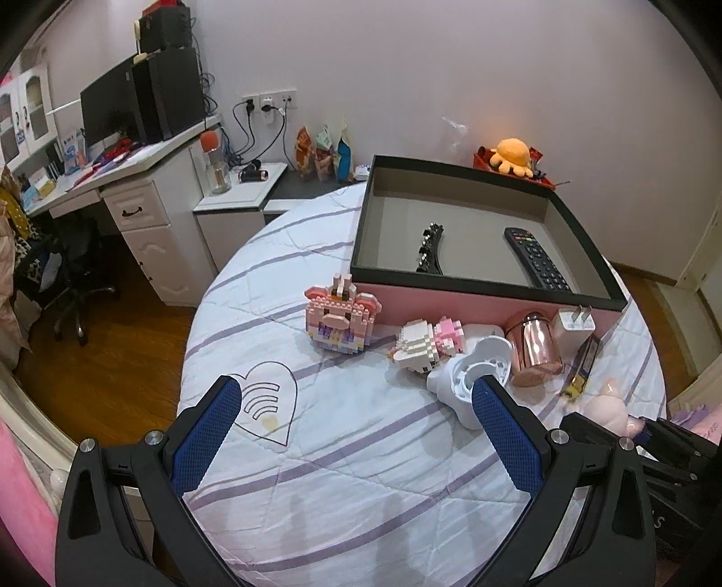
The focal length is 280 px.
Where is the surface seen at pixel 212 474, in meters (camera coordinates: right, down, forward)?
(-0.099, 0.124, 0.147)

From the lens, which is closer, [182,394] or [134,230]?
[182,394]

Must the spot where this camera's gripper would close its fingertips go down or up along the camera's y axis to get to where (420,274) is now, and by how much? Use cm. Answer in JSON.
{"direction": "up", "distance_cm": 5.1}

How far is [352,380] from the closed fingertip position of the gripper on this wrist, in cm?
7.6

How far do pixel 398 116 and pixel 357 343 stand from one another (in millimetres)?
1097

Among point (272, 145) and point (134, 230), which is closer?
point (134, 230)

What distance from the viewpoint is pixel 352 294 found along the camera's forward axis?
196 mm

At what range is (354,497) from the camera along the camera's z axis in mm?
143

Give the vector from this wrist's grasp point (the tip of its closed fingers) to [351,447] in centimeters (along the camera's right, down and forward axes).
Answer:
(-0.2, 6.5, 3.6)

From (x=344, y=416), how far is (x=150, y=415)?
42.50 inches

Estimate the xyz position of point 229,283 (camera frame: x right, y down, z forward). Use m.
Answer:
(-0.129, -0.014, 0.267)

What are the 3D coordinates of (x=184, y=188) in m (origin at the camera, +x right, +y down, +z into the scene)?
(-0.636, -0.406, 0.843)

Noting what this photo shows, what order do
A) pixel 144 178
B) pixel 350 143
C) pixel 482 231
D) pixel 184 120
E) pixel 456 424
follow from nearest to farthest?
pixel 456 424 < pixel 482 231 < pixel 144 178 < pixel 184 120 < pixel 350 143

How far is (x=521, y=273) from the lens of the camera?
27.6cm

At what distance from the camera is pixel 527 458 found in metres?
0.060

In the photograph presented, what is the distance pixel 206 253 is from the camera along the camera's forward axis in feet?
3.523

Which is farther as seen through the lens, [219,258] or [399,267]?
[219,258]

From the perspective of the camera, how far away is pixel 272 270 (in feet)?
0.907

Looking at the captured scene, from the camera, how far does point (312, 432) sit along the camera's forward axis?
0.570 feet

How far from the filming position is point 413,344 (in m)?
0.193

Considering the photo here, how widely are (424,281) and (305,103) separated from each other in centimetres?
112.0

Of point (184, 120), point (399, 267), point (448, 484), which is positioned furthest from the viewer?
point (184, 120)

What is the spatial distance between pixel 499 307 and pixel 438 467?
0.131m

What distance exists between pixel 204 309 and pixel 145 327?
1.206 m

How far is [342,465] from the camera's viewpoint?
0.158 m

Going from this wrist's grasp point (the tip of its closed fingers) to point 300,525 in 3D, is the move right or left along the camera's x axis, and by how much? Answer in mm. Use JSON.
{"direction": "left", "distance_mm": 33}
